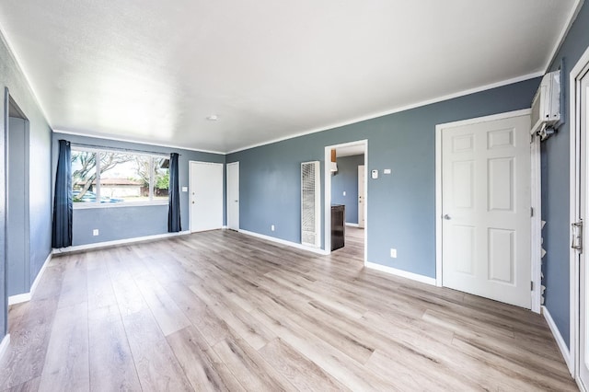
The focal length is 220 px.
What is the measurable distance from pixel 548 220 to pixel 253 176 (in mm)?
5161

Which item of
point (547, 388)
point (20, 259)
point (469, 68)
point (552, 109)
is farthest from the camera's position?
point (20, 259)

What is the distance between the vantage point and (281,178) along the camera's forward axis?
16.8 ft

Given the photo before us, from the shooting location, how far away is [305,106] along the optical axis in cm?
311

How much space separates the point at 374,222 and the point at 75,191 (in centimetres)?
578

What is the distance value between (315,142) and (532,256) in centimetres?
337

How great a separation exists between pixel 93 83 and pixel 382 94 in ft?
10.6

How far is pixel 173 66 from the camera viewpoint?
6.81ft

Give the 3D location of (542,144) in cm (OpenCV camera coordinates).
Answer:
(240, -49, 216)

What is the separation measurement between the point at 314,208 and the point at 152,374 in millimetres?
3313

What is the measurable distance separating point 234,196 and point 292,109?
3985 millimetres

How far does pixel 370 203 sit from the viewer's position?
3.50m

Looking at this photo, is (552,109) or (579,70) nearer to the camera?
(579,70)

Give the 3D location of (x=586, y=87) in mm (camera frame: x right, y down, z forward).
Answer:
(1780, -659, 1361)

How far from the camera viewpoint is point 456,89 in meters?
2.57

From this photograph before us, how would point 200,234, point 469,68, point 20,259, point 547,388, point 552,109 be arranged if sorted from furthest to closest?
point 200,234, point 20,259, point 469,68, point 552,109, point 547,388

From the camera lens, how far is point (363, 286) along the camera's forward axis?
2844mm

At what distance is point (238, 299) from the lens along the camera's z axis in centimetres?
252

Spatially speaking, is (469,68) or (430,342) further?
(469,68)

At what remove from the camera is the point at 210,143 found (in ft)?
18.0

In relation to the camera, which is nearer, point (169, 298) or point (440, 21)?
point (440, 21)

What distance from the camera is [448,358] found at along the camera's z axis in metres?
1.63

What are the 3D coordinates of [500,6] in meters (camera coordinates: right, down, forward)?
(1.31, -1.20, 1.42)
